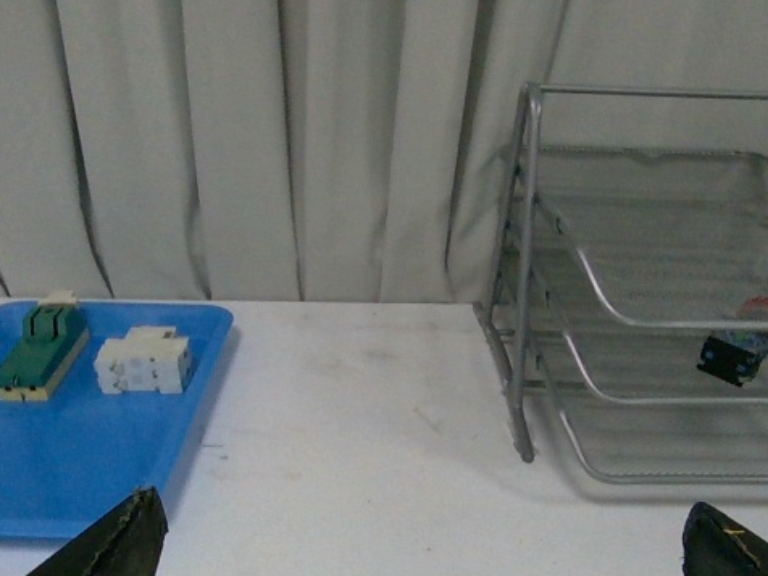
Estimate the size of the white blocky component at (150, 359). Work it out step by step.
Actual span ≈ 8.4 cm
Edges: (95, 361), (191, 358)
Apparent span = √((191 - 95)² + (361 - 358)²) = 96 px
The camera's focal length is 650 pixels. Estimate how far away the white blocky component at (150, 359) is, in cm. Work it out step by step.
Depth = focal length × actual span / apparent span = 650 × 8.4 / 96 = 56.9 cm
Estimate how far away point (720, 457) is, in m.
0.525
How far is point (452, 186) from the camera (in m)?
0.678
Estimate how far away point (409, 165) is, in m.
0.657
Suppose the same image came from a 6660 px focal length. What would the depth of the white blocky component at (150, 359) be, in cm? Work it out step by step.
Depth = focal length × actual span / apparent span = 6660 × 8.4 / 96 = 582.8 cm
